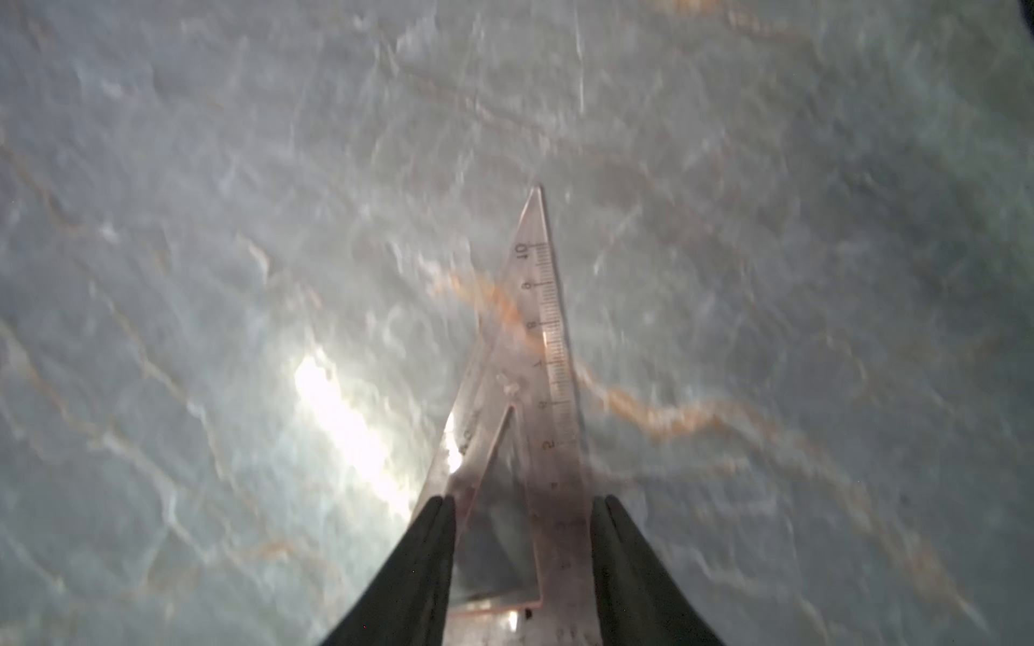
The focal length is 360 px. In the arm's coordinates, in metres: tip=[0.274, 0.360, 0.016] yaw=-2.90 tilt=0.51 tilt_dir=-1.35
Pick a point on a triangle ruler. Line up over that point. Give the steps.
Triangle ruler: pixel (518, 382)
Where the gripper would land: (520, 512)
Offset right in the image ≈ -0.001 m
Offset up in the image ≈ 0.033 m
Image right, in the arm's axes = (cos(yaw), sin(yaw)) = (cos(-2.90), sin(-2.90)) = (-0.971, -0.239)
Image up, in the arm's axes = (-sin(yaw), cos(yaw)) = (0.239, -0.971)
Move = offset right × image right + offset up × image up = -0.001 × (-0.971, -0.239) + 0.033 × (0.239, -0.971) = (0.009, -0.032) m
Goal = tip + move = (0.274, 0.360) + (0.009, -0.032) = (0.283, 0.328) m
Distance to move = √(0.009² + (-0.032)²) = 0.033 m
Already lined up (within 0.02 m)? 0.033 ≥ 0.02, so no
